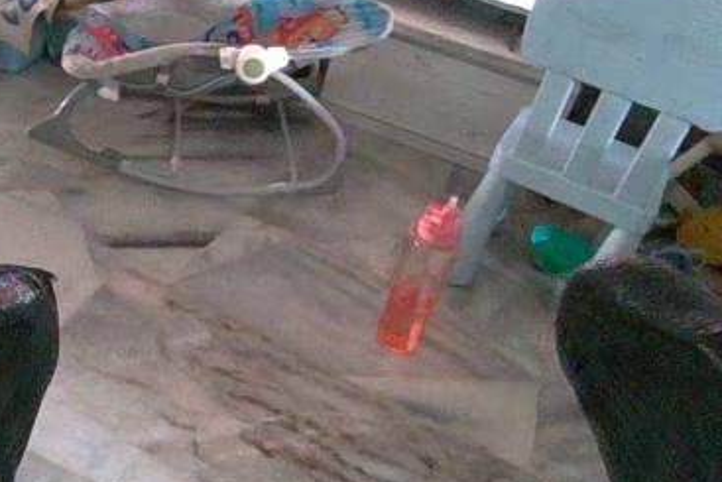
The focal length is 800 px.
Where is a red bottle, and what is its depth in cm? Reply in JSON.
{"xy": [416, 278], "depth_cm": 124.5}
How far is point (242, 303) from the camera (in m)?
1.332
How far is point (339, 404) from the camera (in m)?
1.189
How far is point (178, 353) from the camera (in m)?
1.208
